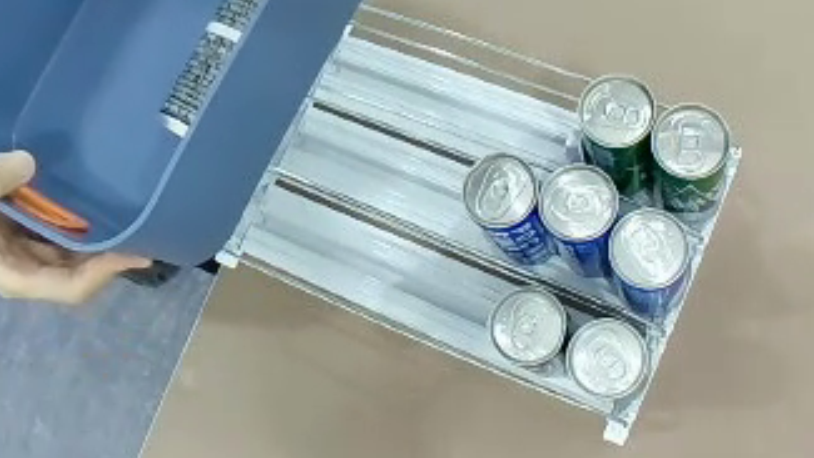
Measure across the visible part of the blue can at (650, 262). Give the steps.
Physical span ≈ 4.7 cm
Endpoints: (612, 262), (687, 262)
Apparent span = 687 − 612 = 75 px
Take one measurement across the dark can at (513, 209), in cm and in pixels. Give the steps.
Physical span ≈ 4.1 cm
Endpoints: (477, 219), (538, 203)
Apparent span = √((538 − 477)² + (219 − 203)²) = 63 px
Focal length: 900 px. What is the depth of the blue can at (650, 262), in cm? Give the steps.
Distance from the camera = focal length × physical span / apparent span = 900 × 4.7 / 75 = 56.4 cm
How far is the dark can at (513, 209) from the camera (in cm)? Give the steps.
Distance from the camera = focal length × physical span / apparent span = 900 × 4.1 / 63 = 58.6 cm
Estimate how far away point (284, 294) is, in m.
0.76
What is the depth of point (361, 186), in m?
0.76
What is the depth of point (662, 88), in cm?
72.3
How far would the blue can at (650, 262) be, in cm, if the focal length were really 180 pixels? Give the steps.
Distance from the camera = focal length × physical span / apparent span = 180 × 4.7 / 75 = 11.3 cm
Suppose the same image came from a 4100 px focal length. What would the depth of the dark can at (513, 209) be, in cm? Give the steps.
Distance from the camera = focal length × physical span / apparent span = 4100 × 4.1 / 63 = 266.8 cm
